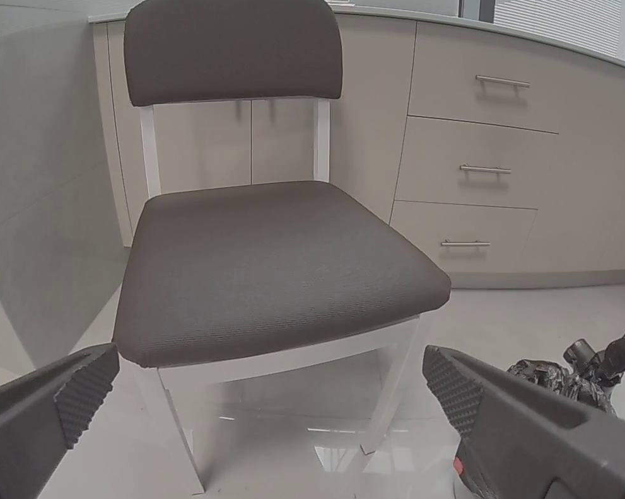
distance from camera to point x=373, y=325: 34.3 centimeters.
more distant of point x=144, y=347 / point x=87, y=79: Point x=87, y=79.
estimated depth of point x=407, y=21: 61.2 centimeters.
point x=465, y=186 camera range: 83.5 centimeters.
